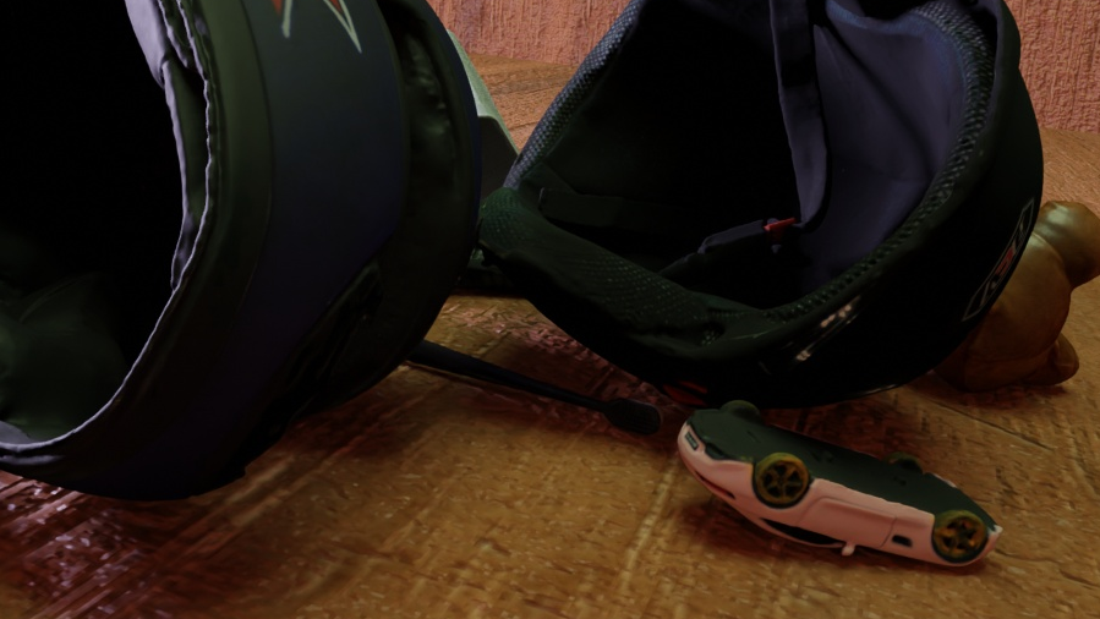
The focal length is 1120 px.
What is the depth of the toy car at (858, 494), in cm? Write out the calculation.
Opposite edges: (676, 438), (991, 549)
Physical size ≈ 12.7 cm
Size in pixels = √((991 − 676)² + (549 − 438)²) = 334 px
Depth = focal length × physical size ÷ size in pixels = 1120 × 12.7 ÷ 334 = 42.6 cm
